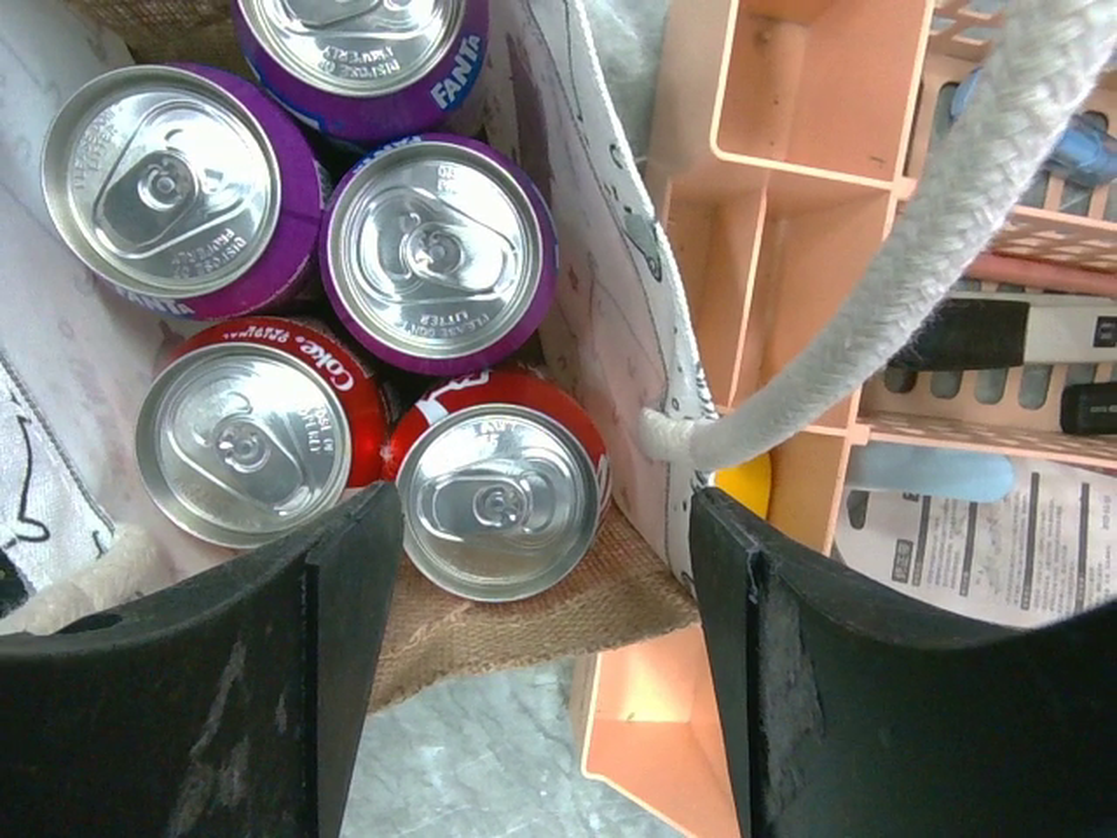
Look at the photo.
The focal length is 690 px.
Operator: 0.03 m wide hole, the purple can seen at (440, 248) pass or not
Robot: no
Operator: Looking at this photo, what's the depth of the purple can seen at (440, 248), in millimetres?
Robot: About 175 mm from the camera.
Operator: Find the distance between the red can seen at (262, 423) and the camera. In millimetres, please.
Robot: Approximately 175 mm.
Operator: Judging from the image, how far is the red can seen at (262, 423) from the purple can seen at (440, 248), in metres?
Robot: roughly 0.064 m
